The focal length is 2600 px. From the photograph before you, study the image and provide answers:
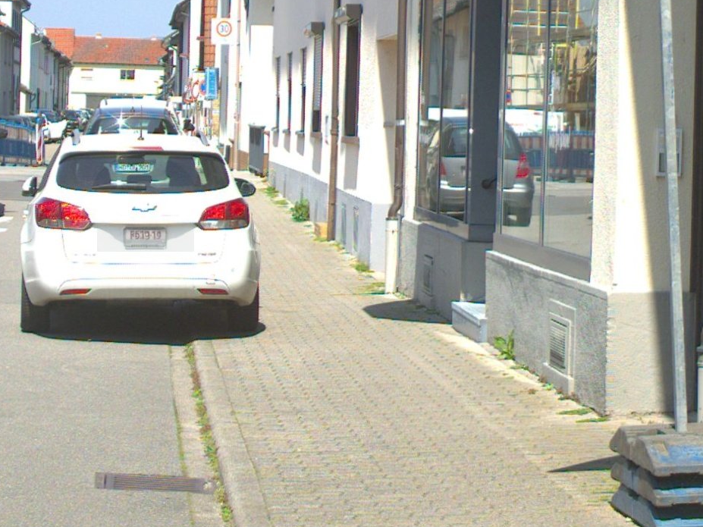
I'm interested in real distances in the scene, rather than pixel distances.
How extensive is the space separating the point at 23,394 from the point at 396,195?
1249 cm

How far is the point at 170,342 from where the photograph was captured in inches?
753

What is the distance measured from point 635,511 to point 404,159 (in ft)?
56.4

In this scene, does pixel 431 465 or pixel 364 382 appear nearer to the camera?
pixel 431 465

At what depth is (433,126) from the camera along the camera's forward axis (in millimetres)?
23803

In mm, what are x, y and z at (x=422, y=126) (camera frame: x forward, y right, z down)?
(27291, 739, -1434)

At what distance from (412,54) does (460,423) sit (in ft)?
45.4

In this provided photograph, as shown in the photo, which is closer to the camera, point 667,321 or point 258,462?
point 258,462

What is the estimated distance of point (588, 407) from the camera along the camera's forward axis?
1416 cm

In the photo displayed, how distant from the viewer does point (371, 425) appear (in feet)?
44.8

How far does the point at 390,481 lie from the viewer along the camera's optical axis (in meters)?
11.6

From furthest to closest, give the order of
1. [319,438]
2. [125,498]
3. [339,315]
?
[339,315] → [319,438] → [125,498]

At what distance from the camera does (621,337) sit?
13.7 meters

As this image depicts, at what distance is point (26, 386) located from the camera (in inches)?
624

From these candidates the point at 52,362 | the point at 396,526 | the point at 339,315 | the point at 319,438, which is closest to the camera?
the point at 396,526

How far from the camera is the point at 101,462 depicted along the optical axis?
484 inches

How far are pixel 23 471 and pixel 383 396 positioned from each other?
3.49 metres

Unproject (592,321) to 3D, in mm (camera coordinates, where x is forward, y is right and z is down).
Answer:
(14528, 1345, 323)

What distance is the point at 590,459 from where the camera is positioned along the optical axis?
12.0m

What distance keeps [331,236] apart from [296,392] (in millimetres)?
18078

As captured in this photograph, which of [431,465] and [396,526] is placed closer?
[396,526]

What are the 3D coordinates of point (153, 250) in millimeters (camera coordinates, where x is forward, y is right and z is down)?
(18679, -1424, -90)

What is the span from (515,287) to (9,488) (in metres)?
6.99
